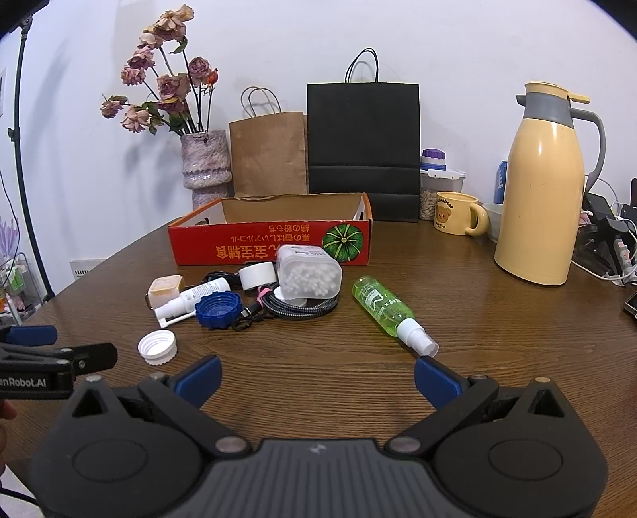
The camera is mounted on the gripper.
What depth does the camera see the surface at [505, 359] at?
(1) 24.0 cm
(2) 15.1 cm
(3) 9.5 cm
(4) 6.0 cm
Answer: 1
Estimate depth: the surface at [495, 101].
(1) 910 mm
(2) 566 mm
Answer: 2
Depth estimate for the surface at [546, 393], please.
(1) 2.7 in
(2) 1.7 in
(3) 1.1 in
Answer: 1
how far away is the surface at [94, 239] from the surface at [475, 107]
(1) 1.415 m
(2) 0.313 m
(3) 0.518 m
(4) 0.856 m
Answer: 1
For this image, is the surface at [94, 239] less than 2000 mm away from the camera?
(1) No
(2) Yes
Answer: 2
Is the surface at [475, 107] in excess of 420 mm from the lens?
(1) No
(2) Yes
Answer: 2
